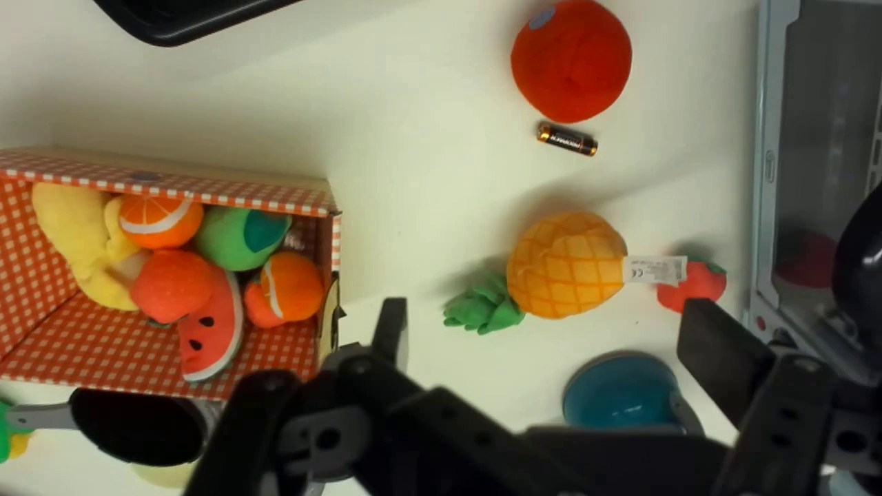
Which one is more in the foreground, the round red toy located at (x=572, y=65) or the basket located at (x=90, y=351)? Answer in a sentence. The round red toy is closer.
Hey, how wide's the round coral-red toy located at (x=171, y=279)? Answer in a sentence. It's about 52 millimetres across.
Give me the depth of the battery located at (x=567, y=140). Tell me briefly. Somewhere near 408 millimetres.
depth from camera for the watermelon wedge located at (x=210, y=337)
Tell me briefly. Maybe 408 millimetres.
